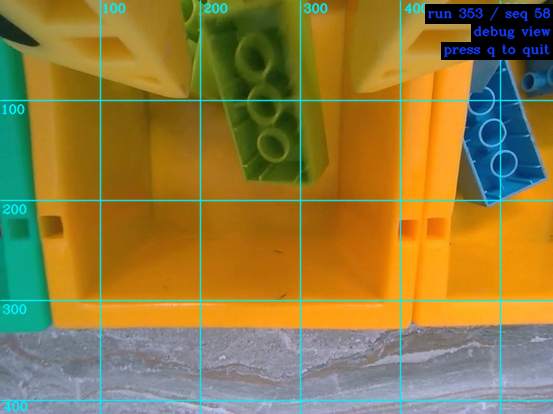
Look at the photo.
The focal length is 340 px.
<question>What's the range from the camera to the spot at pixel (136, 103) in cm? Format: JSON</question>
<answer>{"result_cm": 15.2}</answer>
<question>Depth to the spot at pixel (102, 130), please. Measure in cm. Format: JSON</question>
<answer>{"result_cm": 12.3}</answer>
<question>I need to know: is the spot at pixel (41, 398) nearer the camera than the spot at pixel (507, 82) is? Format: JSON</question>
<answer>{"result": false}</answer>
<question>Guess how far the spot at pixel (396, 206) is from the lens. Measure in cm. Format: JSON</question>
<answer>{"result_cm": 10.5}</answer>
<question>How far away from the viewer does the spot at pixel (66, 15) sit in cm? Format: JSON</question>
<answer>{"result_cm": 5.8}</answer>
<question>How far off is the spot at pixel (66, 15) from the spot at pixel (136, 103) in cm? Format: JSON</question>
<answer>{"result_cm": 9.9}</answer>
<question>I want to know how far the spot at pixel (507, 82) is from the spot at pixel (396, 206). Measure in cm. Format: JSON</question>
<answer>{"result_cm": 10.0}</answer>
